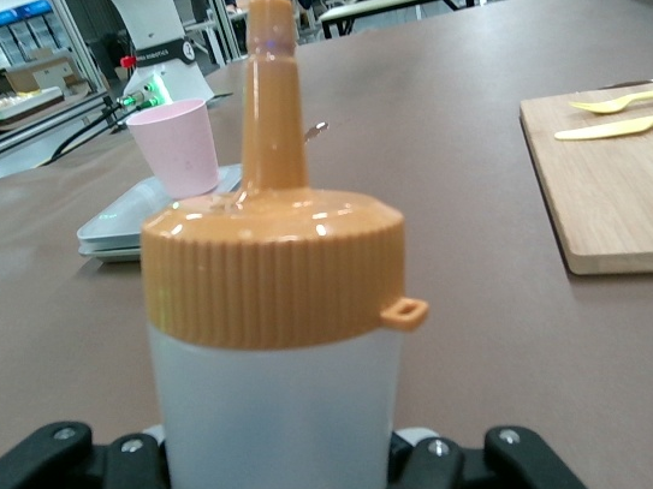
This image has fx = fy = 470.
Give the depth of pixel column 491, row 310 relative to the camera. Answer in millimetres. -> 288
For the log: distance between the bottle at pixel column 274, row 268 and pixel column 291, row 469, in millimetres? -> 39
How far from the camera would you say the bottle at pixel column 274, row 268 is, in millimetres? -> 74
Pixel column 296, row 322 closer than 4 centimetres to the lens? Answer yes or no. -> no
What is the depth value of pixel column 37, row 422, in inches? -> 11.7
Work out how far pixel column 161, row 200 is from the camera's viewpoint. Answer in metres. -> 0.482
